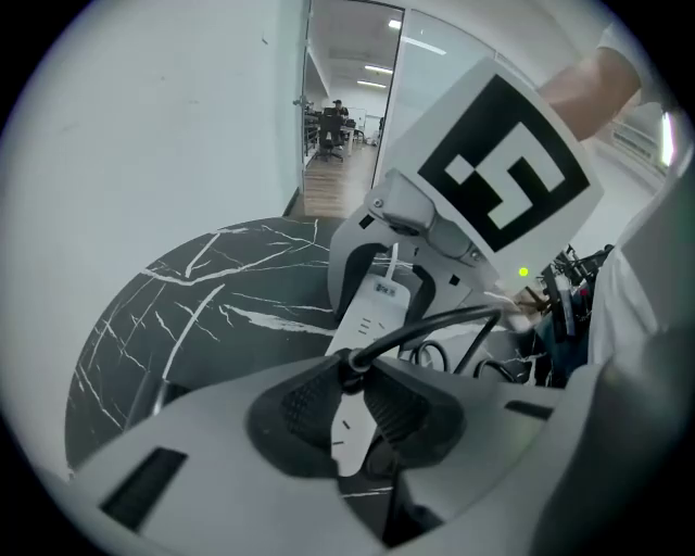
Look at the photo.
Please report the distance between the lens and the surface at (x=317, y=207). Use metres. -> 1.761
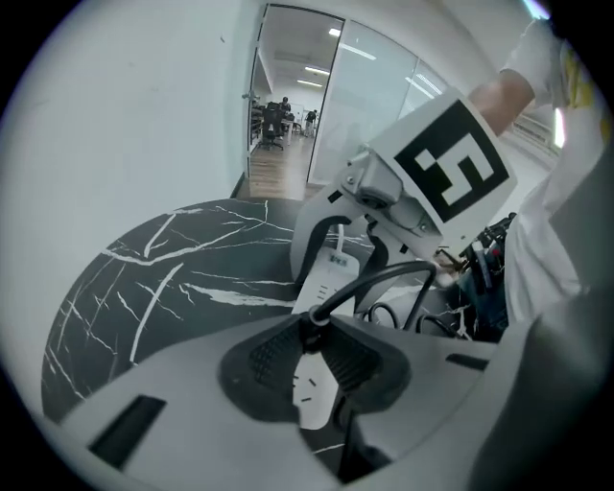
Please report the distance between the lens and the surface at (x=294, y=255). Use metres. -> 0.156
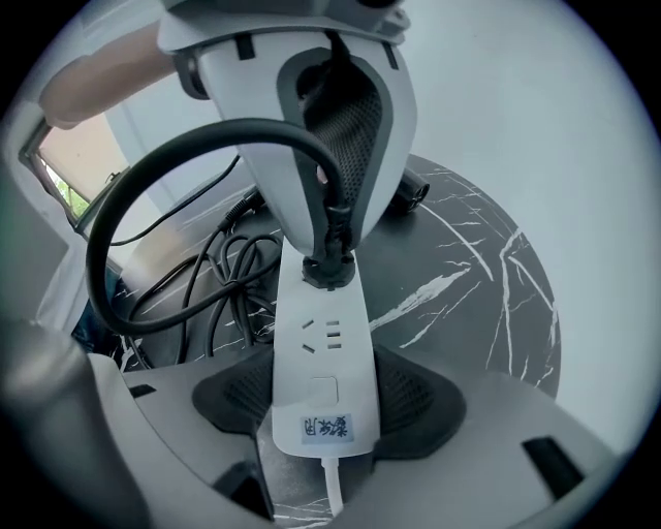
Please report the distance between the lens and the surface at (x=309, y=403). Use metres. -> 0.069
